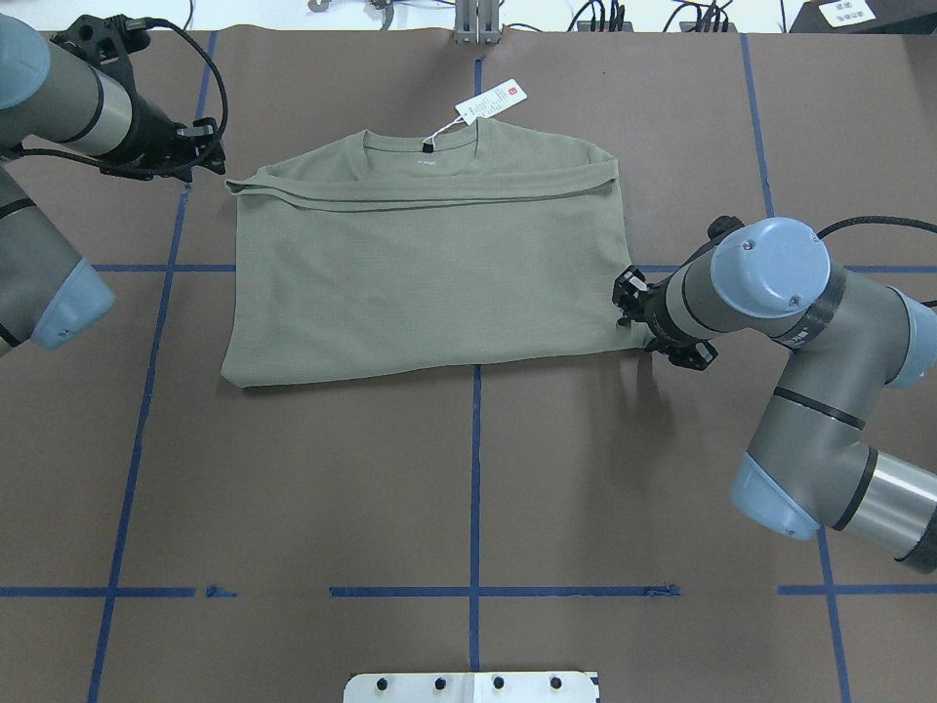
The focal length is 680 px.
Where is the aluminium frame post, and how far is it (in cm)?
(475, 21), 99.1 cm
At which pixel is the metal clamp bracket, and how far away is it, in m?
(387, 7), 1.189 m
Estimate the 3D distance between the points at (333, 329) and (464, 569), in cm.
32.7
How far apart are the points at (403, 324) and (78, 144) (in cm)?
39.1
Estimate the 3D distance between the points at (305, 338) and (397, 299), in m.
0.123
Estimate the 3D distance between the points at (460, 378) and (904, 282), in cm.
59.7
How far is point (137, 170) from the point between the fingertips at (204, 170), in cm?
14.0
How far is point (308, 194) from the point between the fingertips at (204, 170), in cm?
14.4
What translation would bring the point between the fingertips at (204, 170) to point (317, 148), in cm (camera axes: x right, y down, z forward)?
9.7, -6.9, 14.7
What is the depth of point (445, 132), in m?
0.974
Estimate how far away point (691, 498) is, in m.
0.795
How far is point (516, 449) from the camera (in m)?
0.820
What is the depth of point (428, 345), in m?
0.833
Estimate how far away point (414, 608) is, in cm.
74.9
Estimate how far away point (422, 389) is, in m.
0.841
